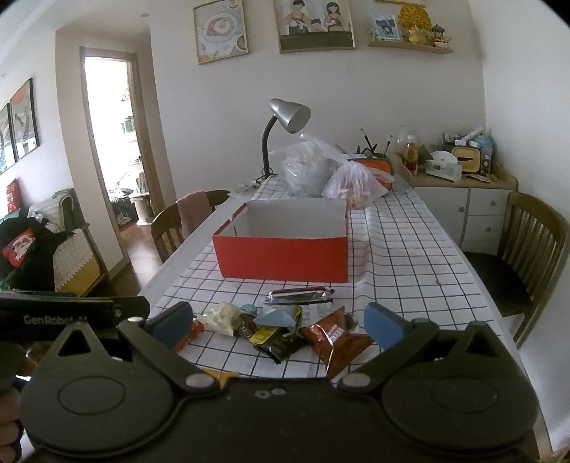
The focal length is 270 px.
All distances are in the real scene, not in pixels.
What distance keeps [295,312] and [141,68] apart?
3243mm

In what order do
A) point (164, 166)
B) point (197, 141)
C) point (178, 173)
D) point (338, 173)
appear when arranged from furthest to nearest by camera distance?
point (164, 166) → point (178, 173) → point (197, 141) → point (338, 173)

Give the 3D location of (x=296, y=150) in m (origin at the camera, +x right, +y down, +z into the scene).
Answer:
(0.059, -0.360, 1.001)

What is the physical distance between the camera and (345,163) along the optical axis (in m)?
0.847

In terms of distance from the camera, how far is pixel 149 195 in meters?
3.014

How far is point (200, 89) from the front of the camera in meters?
1.210

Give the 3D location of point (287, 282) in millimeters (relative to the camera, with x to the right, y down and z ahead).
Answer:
(13, 84, 550)

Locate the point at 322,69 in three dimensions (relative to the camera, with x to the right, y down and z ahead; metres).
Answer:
(0.201, -0.844, 1.090)

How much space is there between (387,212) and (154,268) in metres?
2.045

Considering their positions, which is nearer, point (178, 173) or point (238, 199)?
point (238, 199)

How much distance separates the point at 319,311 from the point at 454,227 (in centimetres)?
95.4

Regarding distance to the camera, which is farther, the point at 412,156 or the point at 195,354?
the point at 412,156

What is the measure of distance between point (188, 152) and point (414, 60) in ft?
4.383

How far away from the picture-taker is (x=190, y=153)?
1.397m

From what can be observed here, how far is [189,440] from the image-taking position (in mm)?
37

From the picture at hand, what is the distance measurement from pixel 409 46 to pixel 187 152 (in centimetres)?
133.3

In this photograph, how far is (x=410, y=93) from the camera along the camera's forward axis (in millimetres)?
1064

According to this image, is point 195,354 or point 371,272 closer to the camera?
point 195,354

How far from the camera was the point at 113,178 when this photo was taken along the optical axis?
3064mm

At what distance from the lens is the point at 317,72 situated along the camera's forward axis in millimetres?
1099

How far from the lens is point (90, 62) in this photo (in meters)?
1.632

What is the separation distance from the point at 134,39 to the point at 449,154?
3271 millimetres

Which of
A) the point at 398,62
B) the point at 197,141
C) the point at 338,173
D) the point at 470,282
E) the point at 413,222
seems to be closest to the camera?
the point at 470,282
